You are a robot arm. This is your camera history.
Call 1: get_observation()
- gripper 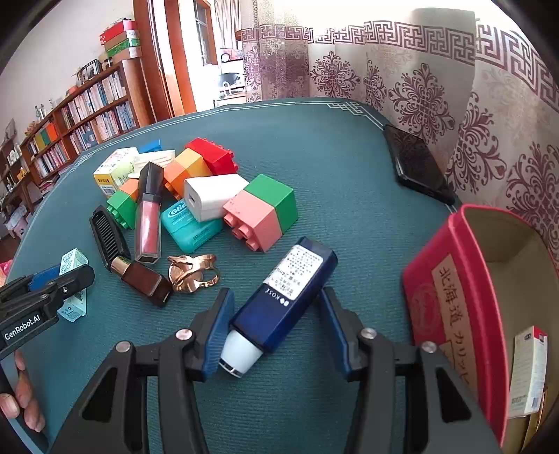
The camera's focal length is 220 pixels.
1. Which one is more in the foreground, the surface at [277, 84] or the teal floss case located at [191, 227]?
the teal floss case located at [191, 227]
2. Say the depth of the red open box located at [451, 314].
roughly 2.7 inches
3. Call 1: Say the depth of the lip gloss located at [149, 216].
roughly 5.8 inches
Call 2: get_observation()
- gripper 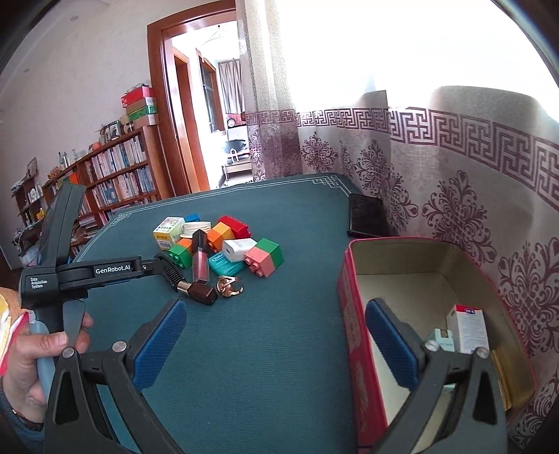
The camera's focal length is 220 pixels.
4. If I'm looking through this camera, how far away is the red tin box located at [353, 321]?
roughly 6.7 inches
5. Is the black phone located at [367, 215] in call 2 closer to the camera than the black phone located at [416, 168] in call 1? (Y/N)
N
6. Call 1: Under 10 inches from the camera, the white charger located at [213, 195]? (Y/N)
Y
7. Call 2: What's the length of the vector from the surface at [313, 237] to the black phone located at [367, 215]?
roughly 4.6 inches
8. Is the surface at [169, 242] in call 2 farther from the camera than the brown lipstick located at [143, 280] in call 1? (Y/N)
Y
